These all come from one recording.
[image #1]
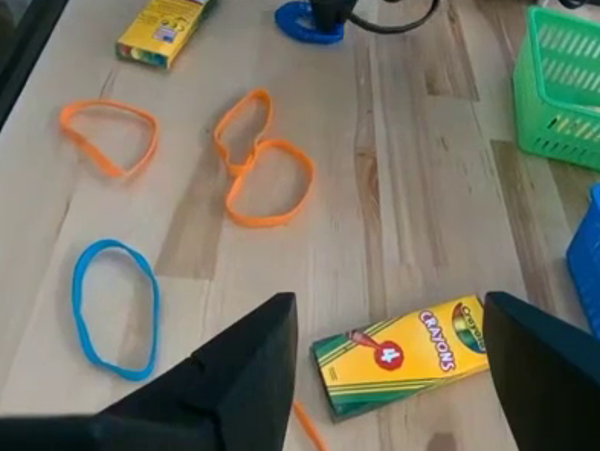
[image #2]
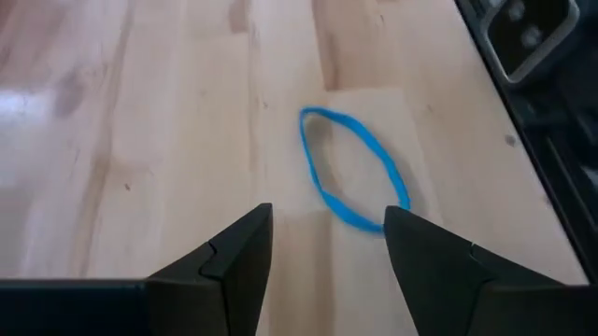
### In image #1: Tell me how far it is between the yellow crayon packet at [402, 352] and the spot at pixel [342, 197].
~4.2 inches

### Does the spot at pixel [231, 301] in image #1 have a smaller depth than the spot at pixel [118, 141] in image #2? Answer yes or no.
no

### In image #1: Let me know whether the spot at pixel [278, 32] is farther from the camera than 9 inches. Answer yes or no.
yes

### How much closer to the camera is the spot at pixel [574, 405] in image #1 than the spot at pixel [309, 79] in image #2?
4.4 inches

